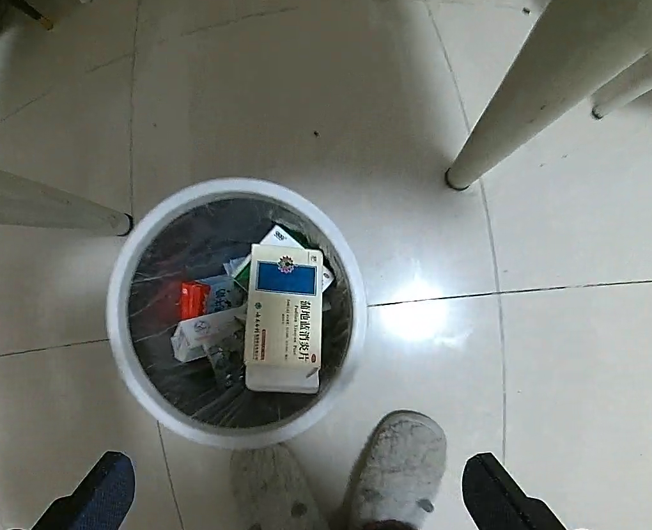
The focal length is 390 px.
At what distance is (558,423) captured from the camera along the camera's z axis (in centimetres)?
40.5

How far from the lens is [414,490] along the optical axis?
14.52 inches

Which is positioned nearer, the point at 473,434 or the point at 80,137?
the point at 473,434

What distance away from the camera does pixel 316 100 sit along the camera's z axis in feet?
1.556

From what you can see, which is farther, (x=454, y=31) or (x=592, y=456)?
(x=454, y=31)

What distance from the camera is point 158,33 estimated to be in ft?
1.656

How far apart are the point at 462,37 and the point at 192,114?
386 millimetres

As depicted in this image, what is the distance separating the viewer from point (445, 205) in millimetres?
447

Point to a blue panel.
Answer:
[286,279]

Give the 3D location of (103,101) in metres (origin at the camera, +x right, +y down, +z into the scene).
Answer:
(-0.326, -0.269, 0.500)

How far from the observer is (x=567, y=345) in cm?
41.8

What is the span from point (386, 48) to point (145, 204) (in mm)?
380

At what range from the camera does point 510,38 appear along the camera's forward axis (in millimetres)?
468

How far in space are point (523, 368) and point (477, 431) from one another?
0.092 m

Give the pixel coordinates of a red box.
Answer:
(194, 299)

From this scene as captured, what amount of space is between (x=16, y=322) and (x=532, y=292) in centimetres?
73.3

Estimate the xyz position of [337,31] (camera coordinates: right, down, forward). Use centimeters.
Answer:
(2.1, -32.9, 48.3)

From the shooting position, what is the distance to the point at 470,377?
16.44 inches
